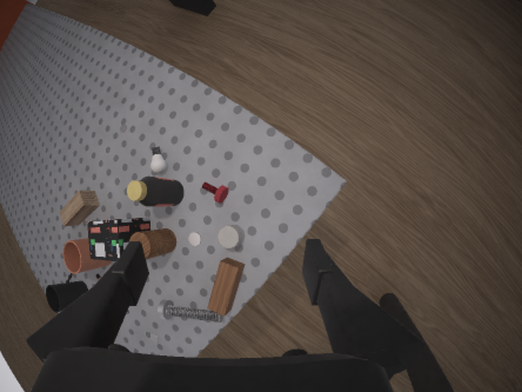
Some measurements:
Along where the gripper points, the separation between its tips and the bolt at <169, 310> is 24.6 centimeters.
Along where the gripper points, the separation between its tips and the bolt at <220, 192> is 30.3 centimeters.
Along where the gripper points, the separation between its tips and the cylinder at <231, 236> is 26.6 centimeters.
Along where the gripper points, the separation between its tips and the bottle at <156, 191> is 28.6 centimeters.
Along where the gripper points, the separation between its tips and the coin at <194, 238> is 31.0 centimeters.
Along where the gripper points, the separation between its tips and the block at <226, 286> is 23.1 centimeters.
